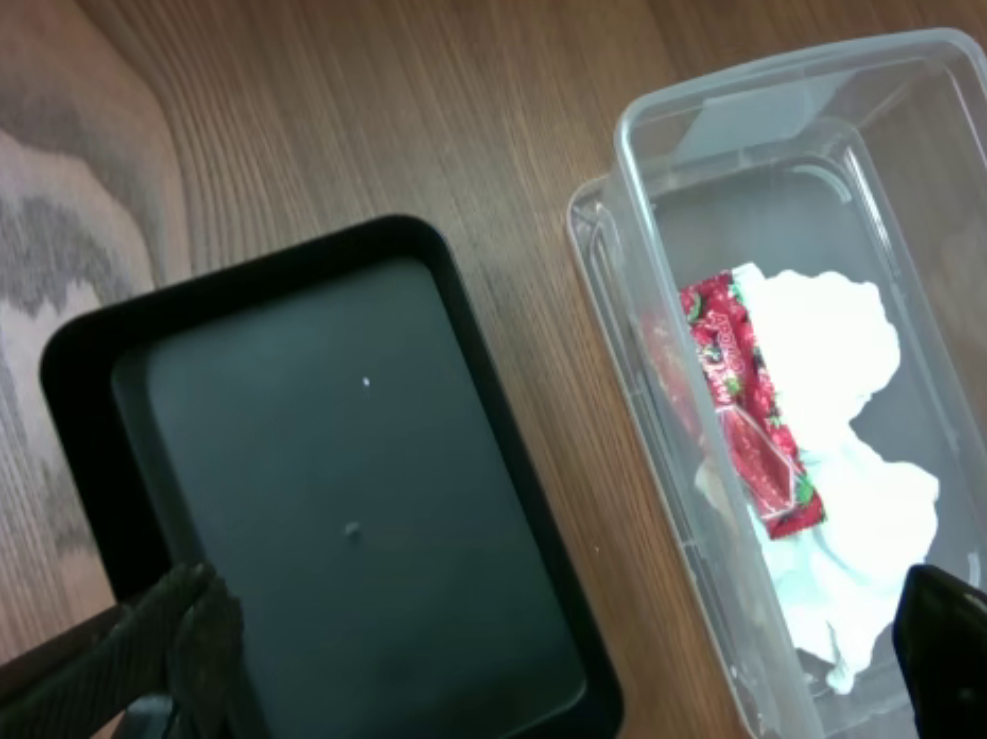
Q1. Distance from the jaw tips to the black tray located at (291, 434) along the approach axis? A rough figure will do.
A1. 0.22 meters along the approach axis.

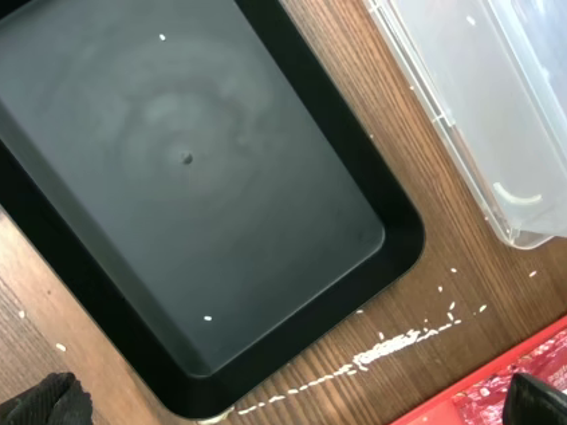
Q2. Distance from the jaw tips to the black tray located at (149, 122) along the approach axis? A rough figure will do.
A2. 0.21 meters along the approach axis.

